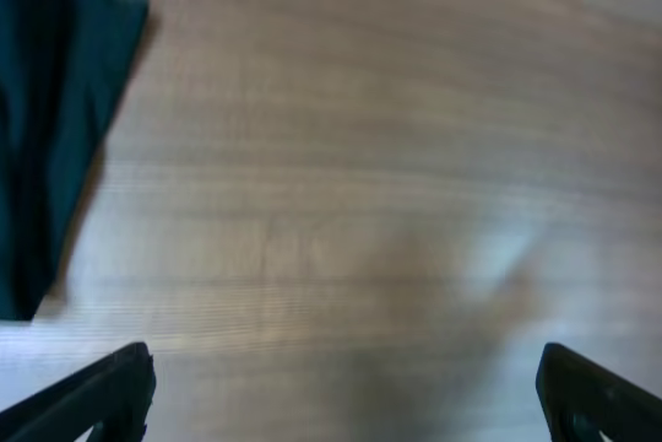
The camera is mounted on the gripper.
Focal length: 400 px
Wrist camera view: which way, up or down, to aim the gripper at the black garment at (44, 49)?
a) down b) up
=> b) up
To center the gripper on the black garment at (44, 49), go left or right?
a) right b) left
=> b) left
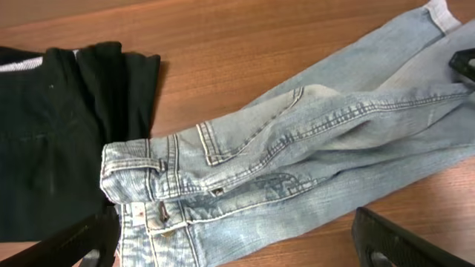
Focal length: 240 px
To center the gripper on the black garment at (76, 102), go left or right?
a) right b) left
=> b) left
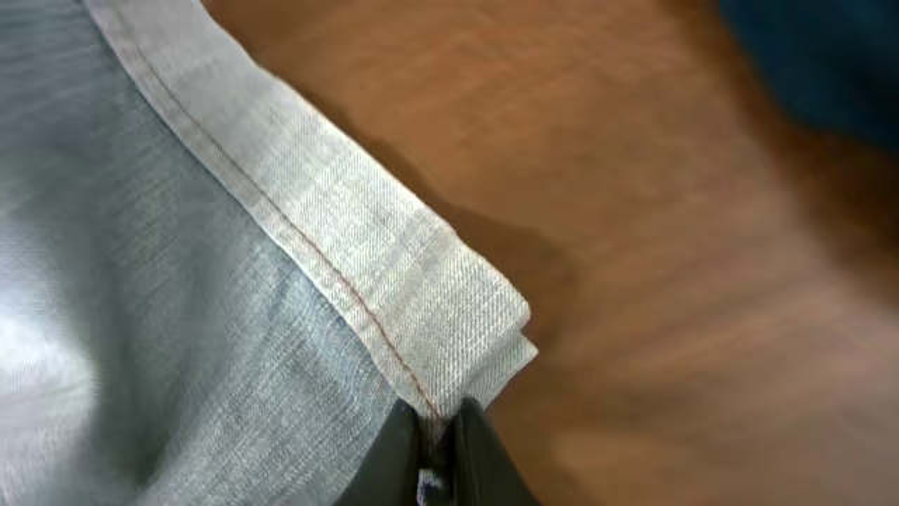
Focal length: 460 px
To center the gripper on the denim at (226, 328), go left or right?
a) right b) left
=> b) left
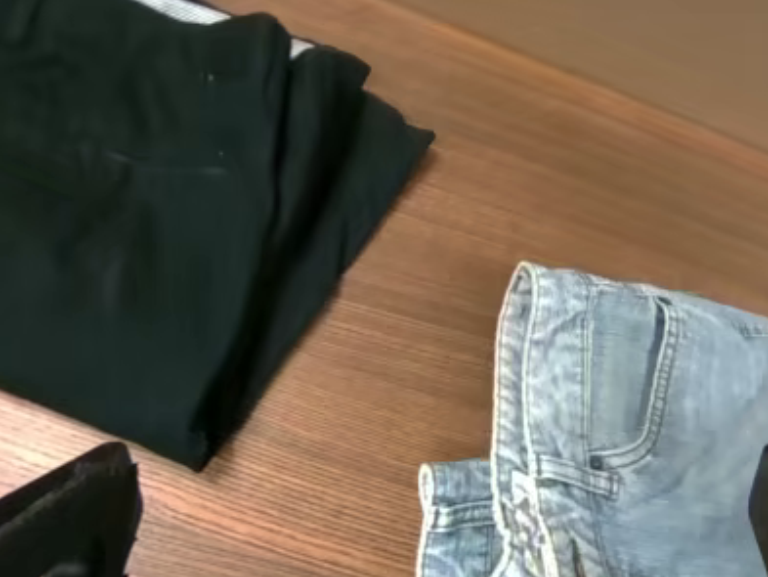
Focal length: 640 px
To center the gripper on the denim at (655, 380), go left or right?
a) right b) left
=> a) right
